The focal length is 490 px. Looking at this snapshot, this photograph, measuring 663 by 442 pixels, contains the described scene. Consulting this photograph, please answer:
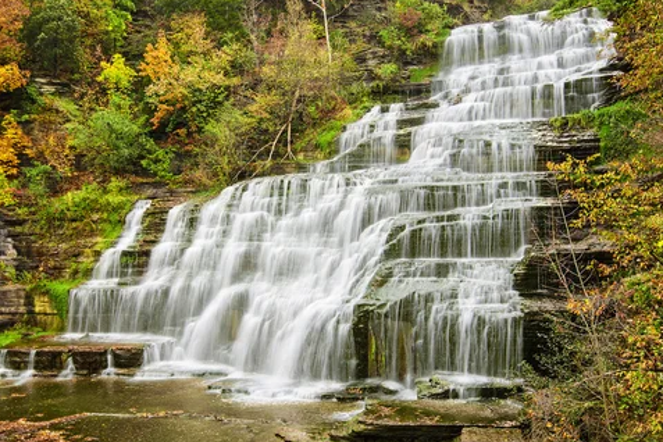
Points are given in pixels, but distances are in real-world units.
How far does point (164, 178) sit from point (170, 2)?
13.8m

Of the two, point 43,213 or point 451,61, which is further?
point 451,61

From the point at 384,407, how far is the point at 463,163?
33.6 feet

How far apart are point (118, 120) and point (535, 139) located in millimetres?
17499

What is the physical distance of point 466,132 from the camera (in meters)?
17.7

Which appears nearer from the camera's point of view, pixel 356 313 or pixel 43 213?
pixel 356 313

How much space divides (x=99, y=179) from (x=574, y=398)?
2101cm

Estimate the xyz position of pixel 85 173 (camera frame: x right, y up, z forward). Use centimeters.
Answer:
(-1118, 218, 2219)

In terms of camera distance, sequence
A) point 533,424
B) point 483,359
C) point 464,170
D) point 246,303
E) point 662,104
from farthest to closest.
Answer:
point 464,170, point 246,303, point 483,359, point 662,104, point 533,424

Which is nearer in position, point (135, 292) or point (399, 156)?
point (135, 292)

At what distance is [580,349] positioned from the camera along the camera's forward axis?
252 inches

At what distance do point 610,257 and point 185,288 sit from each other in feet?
36.2

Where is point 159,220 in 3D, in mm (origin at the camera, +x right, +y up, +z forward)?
(-6345, 23, 17999)

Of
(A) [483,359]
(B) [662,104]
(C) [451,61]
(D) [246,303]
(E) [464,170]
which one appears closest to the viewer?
(B) [662,104]

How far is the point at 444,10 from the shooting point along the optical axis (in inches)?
1212

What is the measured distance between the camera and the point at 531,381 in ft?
26.1

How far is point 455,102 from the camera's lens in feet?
67.8

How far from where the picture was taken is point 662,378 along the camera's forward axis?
454cm

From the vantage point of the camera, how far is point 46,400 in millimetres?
9763

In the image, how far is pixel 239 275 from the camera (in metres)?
14.7

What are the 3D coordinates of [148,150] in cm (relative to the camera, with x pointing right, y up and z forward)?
(-871, 333, 2319)

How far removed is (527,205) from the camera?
38.8 feet

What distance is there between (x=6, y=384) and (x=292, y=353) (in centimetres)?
669
